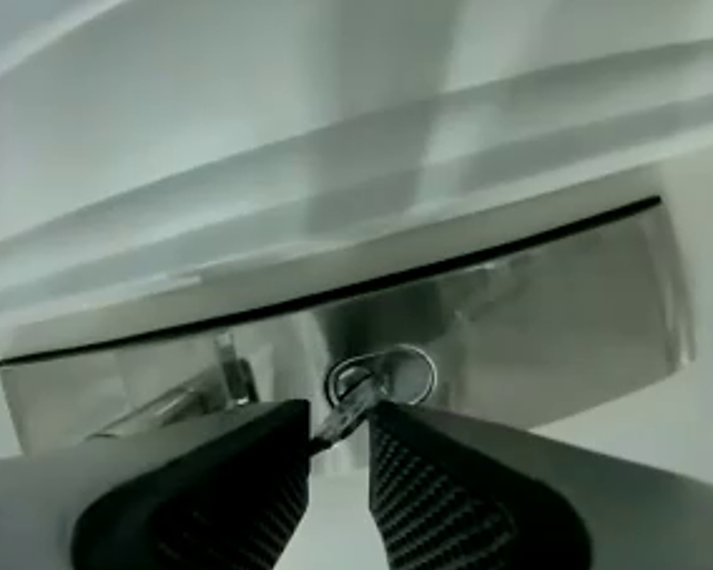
Question: The surface at (229, 435) nearer to the lens than the surface at (154, 212)? Answer yes or no.
Answer: Yes

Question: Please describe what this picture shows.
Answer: Two gripper fingers with black textured pads are positioned in front of a shiny metallic plate with an oval fitting at its centre, set against a pale surface.

Question: How far is the steel lock plate located at (536, 307) from where the picture was taken?
Answer: About 13.0 cm

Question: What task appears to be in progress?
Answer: Possibly manipulating a small metal fitting

Question: Which of these is closer to the viewer: the surface at (141, 109) or the surface at (533, 300)?
Answer: The surface at (141, 109)

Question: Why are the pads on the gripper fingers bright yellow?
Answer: The pads on the gripper fingers are black, not bright yellow.

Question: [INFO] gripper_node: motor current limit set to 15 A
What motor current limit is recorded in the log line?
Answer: The recorded motor current limit is 15 A.

Question: the surface at (551, 197) or the surface at (488, 33) nearer to camera
Answer: The surface at (488, 33)

